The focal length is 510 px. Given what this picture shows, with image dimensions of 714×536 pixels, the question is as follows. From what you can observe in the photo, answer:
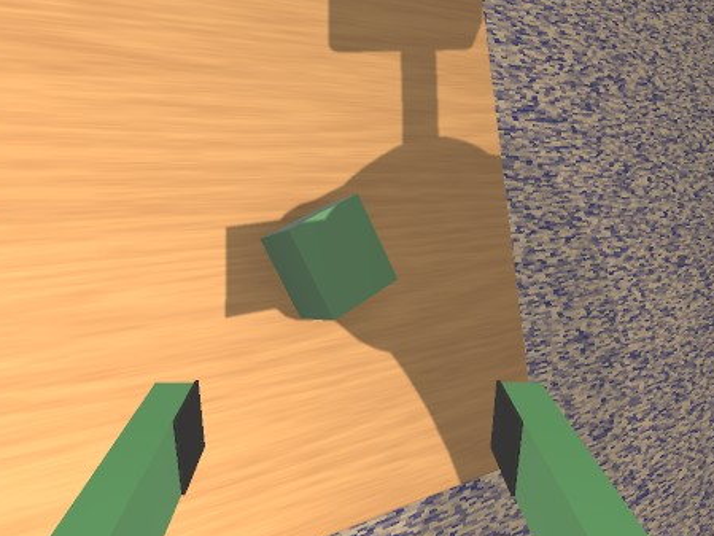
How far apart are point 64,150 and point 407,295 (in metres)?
0.23

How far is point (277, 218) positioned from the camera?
1.026ft

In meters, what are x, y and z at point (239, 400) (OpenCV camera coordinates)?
(-0.069, 0.077, 0.294)

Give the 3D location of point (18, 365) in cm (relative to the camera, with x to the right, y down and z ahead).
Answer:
(-16.5, 4.7, 24.1)

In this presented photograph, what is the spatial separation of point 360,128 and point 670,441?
2.18 metres

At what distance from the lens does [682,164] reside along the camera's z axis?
85.63 inches

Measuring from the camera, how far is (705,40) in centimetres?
232.6

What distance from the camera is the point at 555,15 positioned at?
72.07 inches

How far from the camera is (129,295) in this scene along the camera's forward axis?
0.27 metres

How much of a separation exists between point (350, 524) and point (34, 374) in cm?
20.6

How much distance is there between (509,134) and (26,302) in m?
1.64

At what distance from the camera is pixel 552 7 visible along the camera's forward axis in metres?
1.82

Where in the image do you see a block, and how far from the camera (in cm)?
(329, 260), 27.8 cm

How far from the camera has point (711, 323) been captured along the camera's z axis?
2.21m

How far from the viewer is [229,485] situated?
11.38 inches
